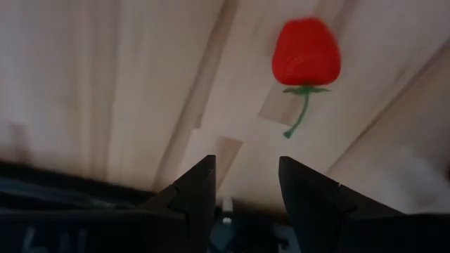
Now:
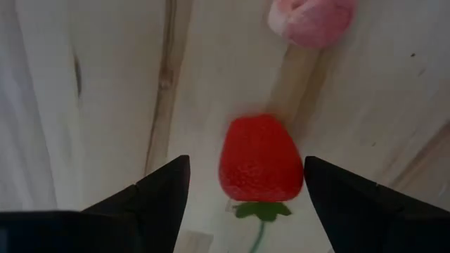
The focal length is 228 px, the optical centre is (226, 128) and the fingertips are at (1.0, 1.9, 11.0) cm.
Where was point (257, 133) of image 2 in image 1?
[304, 32]
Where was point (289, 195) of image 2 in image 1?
[330, 78]
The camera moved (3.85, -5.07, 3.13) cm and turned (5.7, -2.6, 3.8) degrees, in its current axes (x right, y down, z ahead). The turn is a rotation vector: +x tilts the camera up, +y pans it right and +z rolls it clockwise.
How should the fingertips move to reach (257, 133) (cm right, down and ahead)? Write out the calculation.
In image 1: (304, 32)
Lens distortion: small
Without the rotation = (304, 32) rotated by (-5.7, 2.6, -3.8) degrees = (307, 51)
Parallax in y = 51 − 133 = -82 px
Pixels from centre = 51 − 128 = -77 px
Depth = (focal length × move down − pixels from centre × move ahead) ÷ parallax = (228 × (-5.07) − (-77) × 3.13) ÷ (-82) = (-1155.96 − (-241.01)) ÷ (-82) = -914.95 ÷ (-82) = 11.2 cm
Right of the camera = (x − centre x) × depth ÷ focal length = (257 − 226) × 11.2 ÷ 228 = 1.5 cm
Down from the camera = (y − centre y) × depth ÷ focal length = (133 − 128) × 11.2 ÷ 228 = 0.2 cm
Offset = (right, down, depth) − fingertips = (1.5, 0.2, 11.2) − (1.0, 1.9, 11.0) = (0.5, -1.7, 0.2) cm
Between the fingers? maybe
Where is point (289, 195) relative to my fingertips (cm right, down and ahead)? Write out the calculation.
In image 1: (330, 78)
Lens distortion: small
Without the rotation = (330, 78) rotated by (-5.7, 2.6, -3.8) degrees = (338, 93)
Parallax in y = 93 − 195 = -102 px
Pixels from centre = 93 − 128 = -35 px
Depth = (focal length × move down − pixels from centre × move ahead) ÷ parallax = (228 × (-5.07) − (-35) × 3.13) ÷ (-102) = (-1155.96 − (-109.55)) ÷ (-102) = -1046.41 ÷ (-102) = 10.3 cm
Right of the camera = (x − centre x) × depth ÷ focal length = (289 − 226) × 10.3 ÷ 228 = 2.8 cm
Down from the camera = (y − centre y) × depth ÷ focal length = (195 − 128) × 10.3 ÷ 228 = 3.0 cm
Offset = (right, down, depth) − fingertips = (2.8, 3.0, 10.3) − (1.0, 1.9, 11.0) = (1.8, 1.1, -0.7) cm
Between the fingers? yes
